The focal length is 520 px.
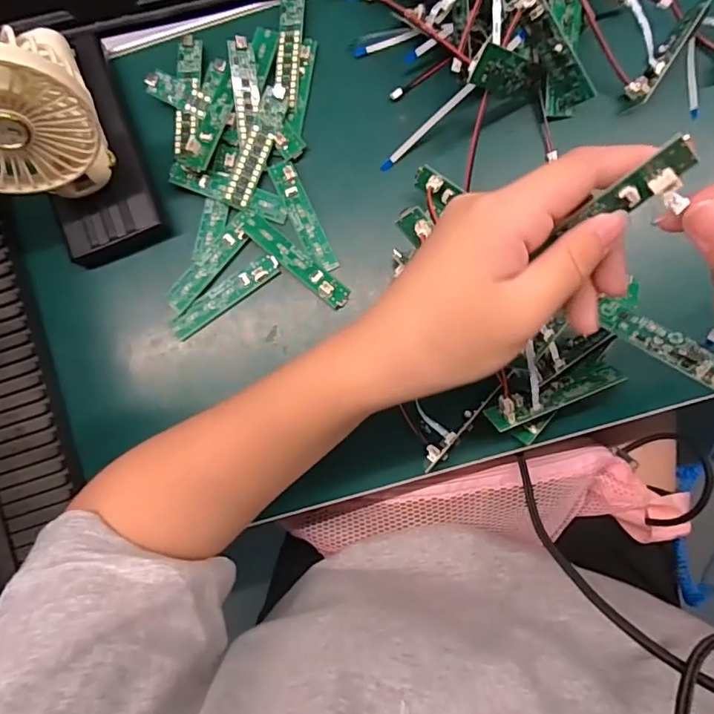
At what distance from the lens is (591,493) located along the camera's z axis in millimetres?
417

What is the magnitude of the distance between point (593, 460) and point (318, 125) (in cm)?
32.0

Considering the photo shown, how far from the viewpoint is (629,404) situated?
33.7cm

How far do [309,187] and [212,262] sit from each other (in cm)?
8.5

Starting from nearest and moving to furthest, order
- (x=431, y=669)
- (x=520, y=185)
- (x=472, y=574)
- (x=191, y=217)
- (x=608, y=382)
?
(x=520, y=185)
(x=431, y=669)
(x=608, y=382)
(x=472, y=574)
(x=191, y=217)

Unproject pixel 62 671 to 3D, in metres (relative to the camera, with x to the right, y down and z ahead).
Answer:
(-0.109, 0.116, 0.191)

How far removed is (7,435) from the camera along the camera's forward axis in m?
0.33

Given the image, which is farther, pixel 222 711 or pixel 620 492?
pixel 620 492

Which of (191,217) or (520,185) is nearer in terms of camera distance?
(520,185)

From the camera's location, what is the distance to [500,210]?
18.1cm

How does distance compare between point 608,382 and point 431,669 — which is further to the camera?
point 608,382

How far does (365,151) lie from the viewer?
0.36 metres

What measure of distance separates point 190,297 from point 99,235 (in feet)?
0.23

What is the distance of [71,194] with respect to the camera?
1.077 ft

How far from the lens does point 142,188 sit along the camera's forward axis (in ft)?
1.14

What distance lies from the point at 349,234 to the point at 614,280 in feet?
0.62

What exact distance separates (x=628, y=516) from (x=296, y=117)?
39.4 centimetres

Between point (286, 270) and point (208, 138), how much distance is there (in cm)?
10.2

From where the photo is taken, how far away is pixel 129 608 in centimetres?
21.4

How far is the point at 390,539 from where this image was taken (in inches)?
14.89

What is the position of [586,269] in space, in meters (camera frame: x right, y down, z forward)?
(0.085, -0.032, 0.190)

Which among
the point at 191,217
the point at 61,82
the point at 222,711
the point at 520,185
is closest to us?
the point at 520,185

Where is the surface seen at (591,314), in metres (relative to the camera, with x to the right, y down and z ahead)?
(0.100, -0.018, 0.220)
